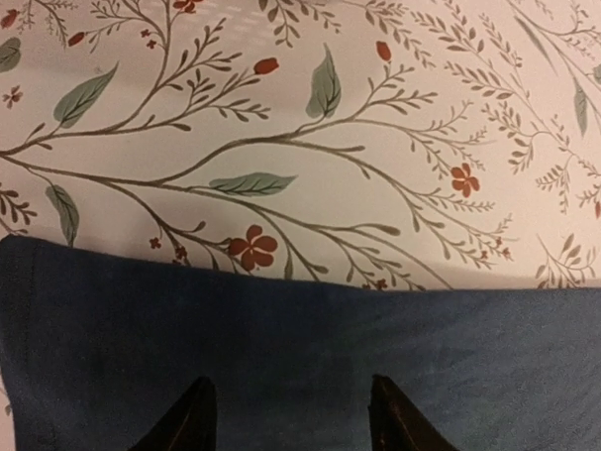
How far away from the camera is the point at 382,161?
0.124m

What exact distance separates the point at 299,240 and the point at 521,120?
0.125 metres

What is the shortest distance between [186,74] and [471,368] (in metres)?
0.169

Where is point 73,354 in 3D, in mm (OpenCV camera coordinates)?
(-87, 50, 103)

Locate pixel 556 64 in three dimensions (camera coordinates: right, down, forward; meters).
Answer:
(0.153, -0.094, 0.145)

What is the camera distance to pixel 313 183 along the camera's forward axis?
120mm

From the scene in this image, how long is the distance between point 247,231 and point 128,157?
5.2 centimetres

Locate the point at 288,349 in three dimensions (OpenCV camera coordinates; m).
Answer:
(-0.004, 0.044, 0.115)

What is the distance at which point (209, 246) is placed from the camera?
0.114m

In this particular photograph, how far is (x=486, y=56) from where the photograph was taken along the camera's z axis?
136 mm

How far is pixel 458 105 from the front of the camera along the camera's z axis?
0.430 ft

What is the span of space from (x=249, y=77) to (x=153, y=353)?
0.108 m

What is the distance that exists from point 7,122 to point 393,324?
18.1 cm

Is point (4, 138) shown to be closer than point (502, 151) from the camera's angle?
Yes

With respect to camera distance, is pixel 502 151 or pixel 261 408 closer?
pixel 261 408

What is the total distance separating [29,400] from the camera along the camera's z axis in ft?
0.318

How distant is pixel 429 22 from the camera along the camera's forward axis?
13.1 centimetres

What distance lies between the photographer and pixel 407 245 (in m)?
0.124

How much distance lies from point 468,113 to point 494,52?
0.149ft

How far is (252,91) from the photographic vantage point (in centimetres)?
11.8
